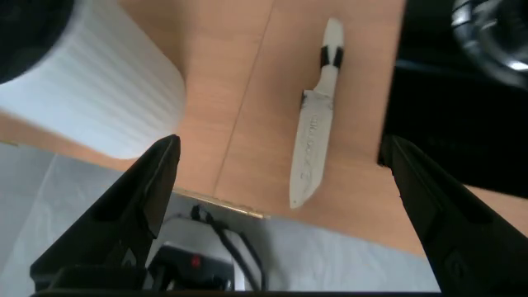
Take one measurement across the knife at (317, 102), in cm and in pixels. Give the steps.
True span ≈ 28.1 cm
Opposite edges: (301, 204), (331, 18)
Span in the image = √((331 − 301)² + (204 − 18)²) = 188 px
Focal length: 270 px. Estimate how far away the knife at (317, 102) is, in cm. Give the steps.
Distance = focal length × true span ÷ span in the image = 270 × 28.1 ÷ 188 = 40.4 cm
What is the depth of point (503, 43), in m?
0.373
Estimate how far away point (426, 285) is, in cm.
98.0
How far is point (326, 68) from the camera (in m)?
0.382
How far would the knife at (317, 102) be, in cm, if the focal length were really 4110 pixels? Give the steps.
Distance = focal length × true span ÷ span in the image = 4110 × 28.1 ÷ 188 = 614.3 cm
